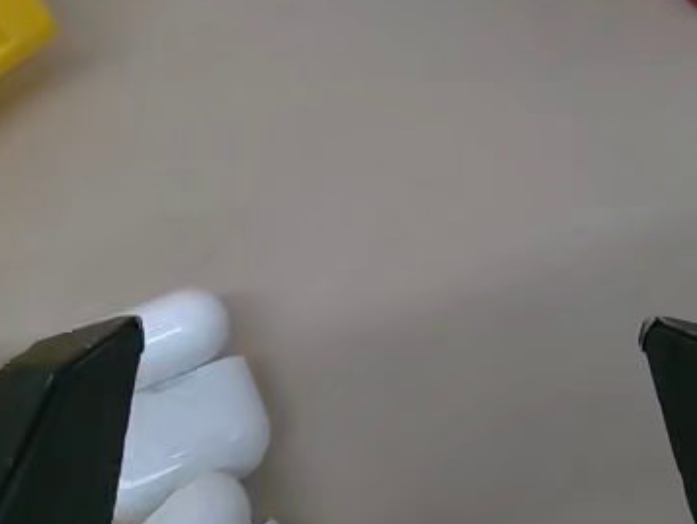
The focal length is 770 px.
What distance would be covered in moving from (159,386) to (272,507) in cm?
4.6

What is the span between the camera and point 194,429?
0.616 feet

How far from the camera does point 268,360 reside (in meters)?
0.21

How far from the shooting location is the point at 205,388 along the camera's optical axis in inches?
7.57

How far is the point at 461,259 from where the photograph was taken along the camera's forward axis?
0.750 ft

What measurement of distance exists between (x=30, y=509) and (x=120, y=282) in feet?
0.54

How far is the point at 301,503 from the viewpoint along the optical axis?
0.665ft

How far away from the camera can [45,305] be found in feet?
0.71

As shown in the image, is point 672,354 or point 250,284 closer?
point 672,354

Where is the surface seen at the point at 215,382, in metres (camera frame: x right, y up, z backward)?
(-0.034, -0.031, -0.194)

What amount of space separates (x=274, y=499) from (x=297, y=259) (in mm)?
69

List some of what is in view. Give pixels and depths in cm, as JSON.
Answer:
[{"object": "cases", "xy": [164, 499], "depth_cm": 18.5}]

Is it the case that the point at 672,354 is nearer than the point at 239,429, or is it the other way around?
the point at 672,354

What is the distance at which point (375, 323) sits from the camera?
221mm

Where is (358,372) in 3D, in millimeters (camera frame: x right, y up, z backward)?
(3, -31, -215)

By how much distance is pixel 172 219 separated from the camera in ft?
0.75

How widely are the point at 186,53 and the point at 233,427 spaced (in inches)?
4.86
